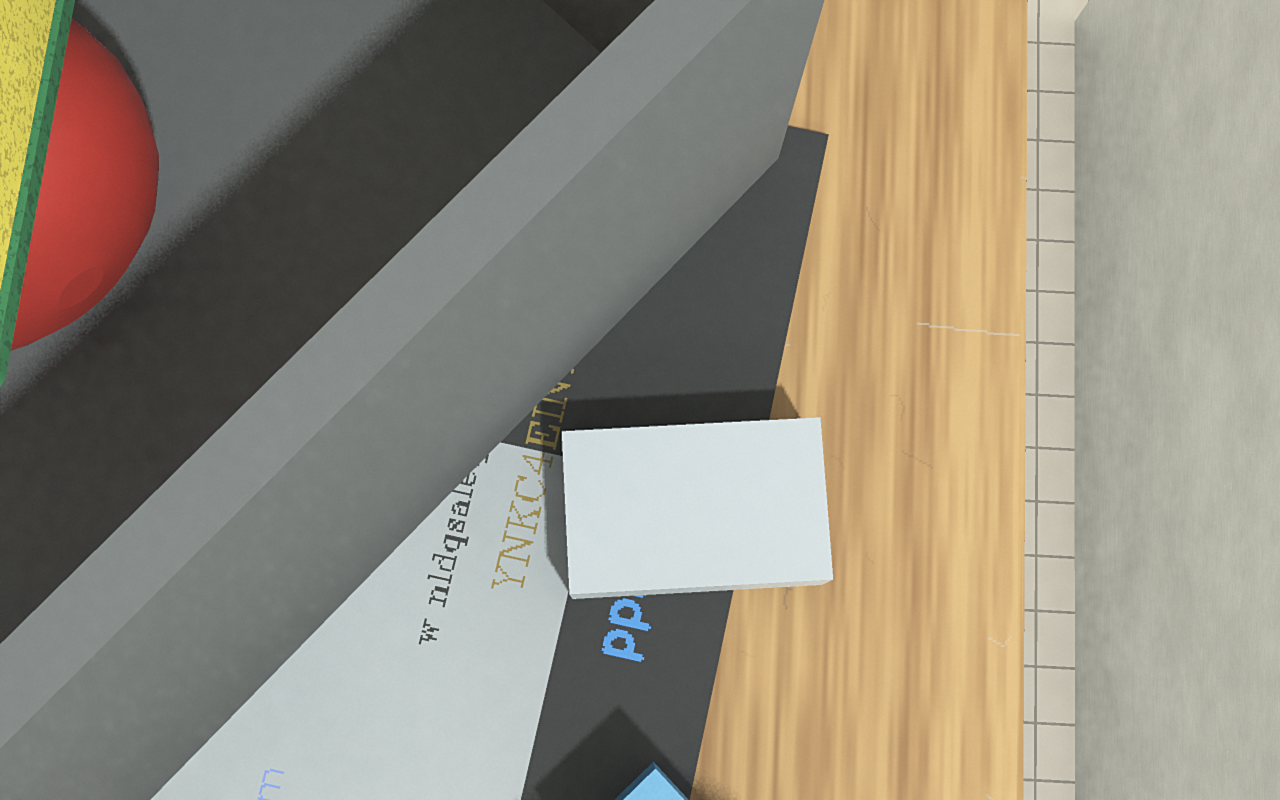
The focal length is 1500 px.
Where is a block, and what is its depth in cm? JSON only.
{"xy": [696, 508], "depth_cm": 31.8}
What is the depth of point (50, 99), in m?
0.262
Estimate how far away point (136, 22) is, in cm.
35.4
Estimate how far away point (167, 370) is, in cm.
33.9
